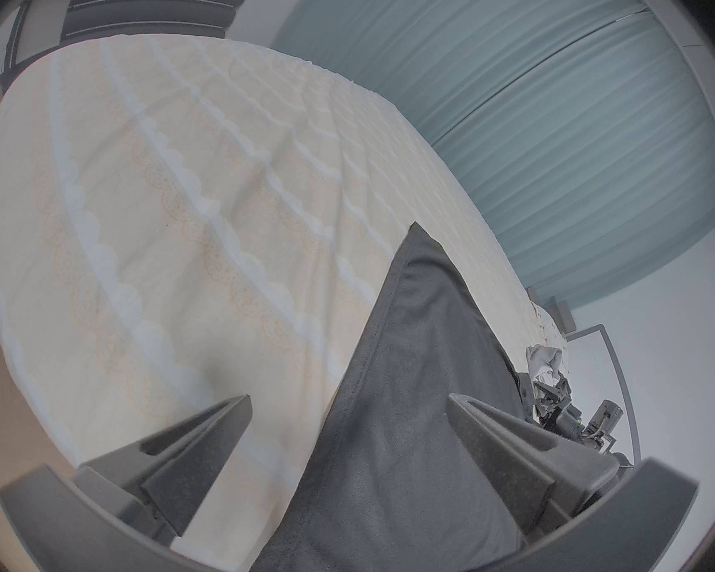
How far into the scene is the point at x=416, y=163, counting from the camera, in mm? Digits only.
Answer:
578
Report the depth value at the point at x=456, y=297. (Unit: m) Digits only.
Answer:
0.320
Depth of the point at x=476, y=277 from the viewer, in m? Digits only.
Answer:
0.476
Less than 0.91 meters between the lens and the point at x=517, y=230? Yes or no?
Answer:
no
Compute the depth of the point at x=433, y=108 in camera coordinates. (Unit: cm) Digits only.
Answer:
117.1
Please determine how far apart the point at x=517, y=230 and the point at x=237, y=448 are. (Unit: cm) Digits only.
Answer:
184.0
